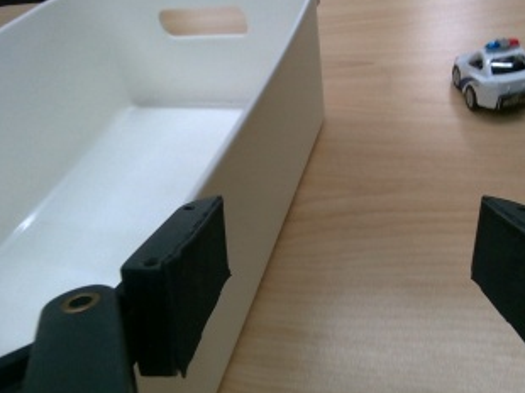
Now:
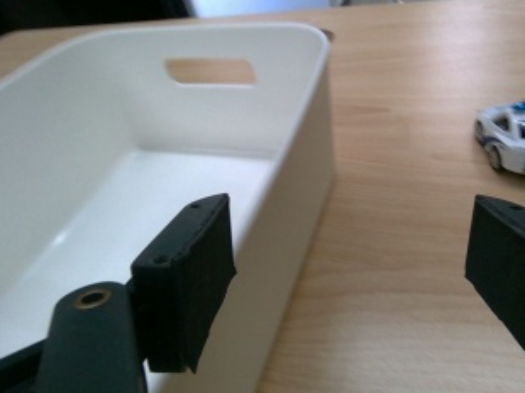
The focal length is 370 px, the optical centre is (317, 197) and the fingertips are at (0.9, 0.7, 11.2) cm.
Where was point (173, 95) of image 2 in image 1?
[168, 49]
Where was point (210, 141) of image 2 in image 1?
[203, 96]
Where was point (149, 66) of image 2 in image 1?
[145, 19]
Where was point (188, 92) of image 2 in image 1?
[182, 44]
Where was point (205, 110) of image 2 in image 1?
[199, 63]
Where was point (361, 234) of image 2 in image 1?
[348, 166]
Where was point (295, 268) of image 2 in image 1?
[286, 199]
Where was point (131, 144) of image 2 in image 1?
[125, 101]
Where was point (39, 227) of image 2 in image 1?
[24, 193]
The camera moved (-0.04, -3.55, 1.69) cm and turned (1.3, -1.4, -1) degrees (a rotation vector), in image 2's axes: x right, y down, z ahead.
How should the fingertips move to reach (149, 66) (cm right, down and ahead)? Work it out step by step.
Match in image 1: (145, 19)
Lens distortion: small
Without the rotation = (145, 19) rotated by (-1.3, 1.4, 1) degrees = (161, 28)
Disparity in y = 28 - 66 = -38 px
Pixels from centre = 28 - 197 = -169 px
Depth = (focal length · move down - pixels from centre · move ahead) / disparity = (370 · (-3.55) - (-169) · 1.69) / (-38) = (-1313.5 - (-285.61)) / (-38) = -1027.89 / (-38) = 27.0 cm
Right of the camera ≈ -12.4 cm
Down from the camera ≈ -9.7 cm
From the fingertips = (right, down, depth) - fingertips = (-12.4, -9.7, 27.0) - (0.9, 0.7, 11.2) = (-13.3, -10.4, 15.8) cm
Would closing now pinch that exact spot? no
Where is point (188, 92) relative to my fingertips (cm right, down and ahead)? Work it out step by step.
Match in image 1: (182, 44)
Lens distortion: small
Without the rotation = (182, 44) rotated by (-1.3, 1.4, 1) degrees = (196, 53)
Disparity in y = 53 - 92 = -39 px
Pixels from centre = 53 - 197 = -144 px
Depth = (focal length · move down - pixels from centre · move ahead) / disparity = (370 · (-3.55) - (-144) · 1.69) / (-39) = (-1313.5 - (-243.36)) / (-39) = -1070.14 / (-39) = 27.4 cm
Right of the camera = (x - centre x) · depth / focal length = (188 - 317) · 27.4 / 370 = -9.6 cm
Down from the camera = (y - centre y) · depth / focal length = (92 - 197) · 27.4 / 370 = -7.8 cm
From the fingertips = (right, down, depth) - fingertips = (-9.6, -7.8, 27.4) - (0.9, 0.7, 11.2) = (-10.5, -8.5, 16.2) cm
Would closing now pinch that exact spot? no
